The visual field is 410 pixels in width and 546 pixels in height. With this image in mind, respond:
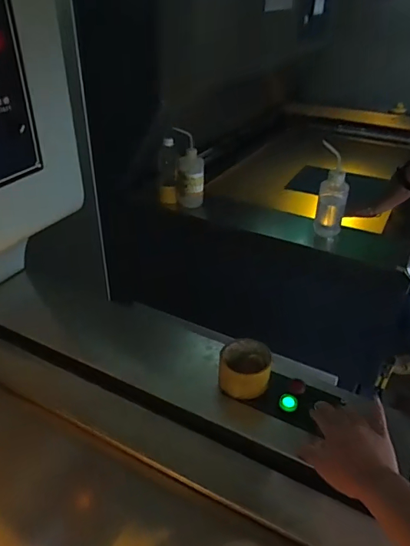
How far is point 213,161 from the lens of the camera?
198.5 centimetres

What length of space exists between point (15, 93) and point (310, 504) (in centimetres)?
68.3

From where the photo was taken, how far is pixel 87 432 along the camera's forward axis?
0.680 m

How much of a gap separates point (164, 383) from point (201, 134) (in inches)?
44.62

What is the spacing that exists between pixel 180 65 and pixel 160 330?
1.172 m

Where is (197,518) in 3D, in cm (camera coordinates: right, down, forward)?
(-1.1, 37.3, 66.5)

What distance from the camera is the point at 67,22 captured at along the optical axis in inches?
42.18

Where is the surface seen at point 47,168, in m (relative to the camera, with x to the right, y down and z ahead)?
(-0.261, -0.173, 0.725)

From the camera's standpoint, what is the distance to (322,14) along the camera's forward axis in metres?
1.886

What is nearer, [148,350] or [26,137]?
[26,137]

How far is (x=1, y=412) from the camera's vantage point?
32.89 inches

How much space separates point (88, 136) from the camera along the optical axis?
4.087 feet

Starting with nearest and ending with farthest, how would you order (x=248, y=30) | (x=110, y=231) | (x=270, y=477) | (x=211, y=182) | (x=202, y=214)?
(x=270, y=477)
(x=202, y=214)
(x=110, y=231)
(x=248, y=30)
(x=211, y=182)

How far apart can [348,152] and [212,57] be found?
0.700m

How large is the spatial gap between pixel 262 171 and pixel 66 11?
1083 millimetres

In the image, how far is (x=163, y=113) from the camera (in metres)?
1.179

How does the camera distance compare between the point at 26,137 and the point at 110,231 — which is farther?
the point at 110,231

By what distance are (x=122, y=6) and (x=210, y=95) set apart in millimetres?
856

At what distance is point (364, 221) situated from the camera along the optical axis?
150.5 centimetres

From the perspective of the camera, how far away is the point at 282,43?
69.84 inches

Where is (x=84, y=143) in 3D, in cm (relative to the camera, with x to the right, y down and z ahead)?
(-34.6, -37.2, 125.5)

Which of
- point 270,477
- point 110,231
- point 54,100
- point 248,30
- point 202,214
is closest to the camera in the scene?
point 270,477

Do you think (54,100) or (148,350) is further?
(148,350)
